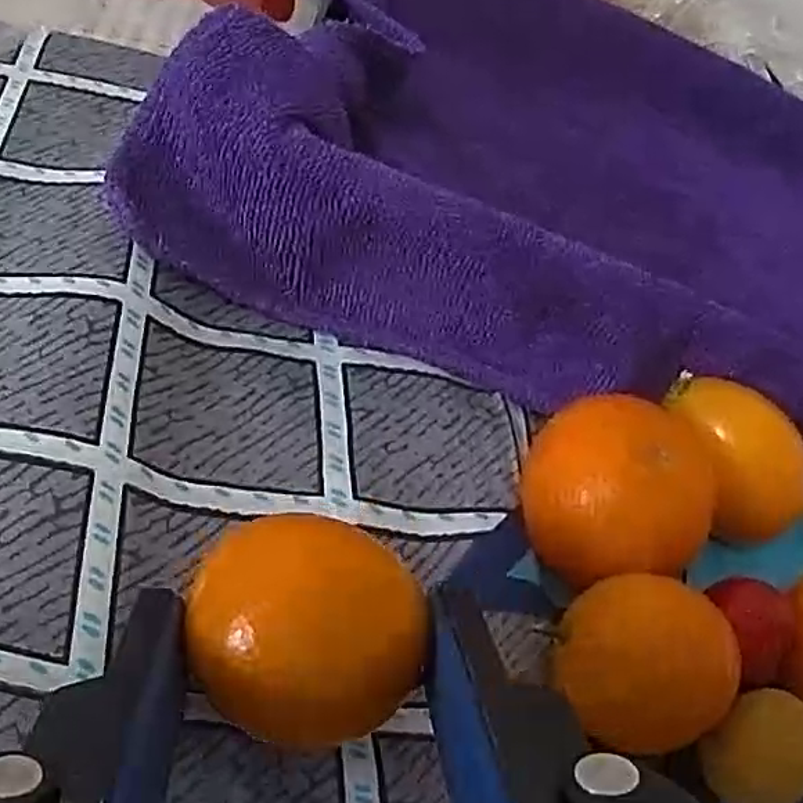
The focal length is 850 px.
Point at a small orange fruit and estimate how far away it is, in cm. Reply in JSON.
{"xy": [306, 620], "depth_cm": 10.5}
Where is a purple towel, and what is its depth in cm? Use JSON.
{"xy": [492, 176], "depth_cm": 24.0}
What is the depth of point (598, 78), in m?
0.308
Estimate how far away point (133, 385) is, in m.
0.151
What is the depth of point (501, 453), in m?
0.171
